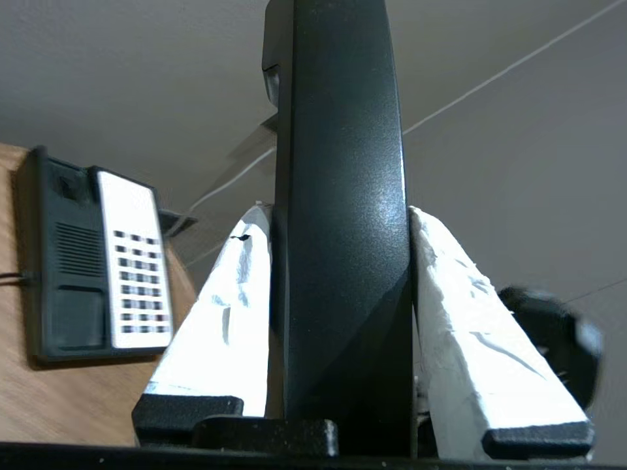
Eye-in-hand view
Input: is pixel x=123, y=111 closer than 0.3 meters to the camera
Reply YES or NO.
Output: NO
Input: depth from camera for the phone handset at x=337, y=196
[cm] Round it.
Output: 10 centimeters
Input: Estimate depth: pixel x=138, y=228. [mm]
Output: 481 millimeters
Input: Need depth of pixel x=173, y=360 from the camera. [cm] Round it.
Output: 7 centimeters
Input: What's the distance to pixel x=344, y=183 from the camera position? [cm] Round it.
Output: 10 centimeters
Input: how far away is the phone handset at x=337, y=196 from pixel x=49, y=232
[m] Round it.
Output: 0.38 meters
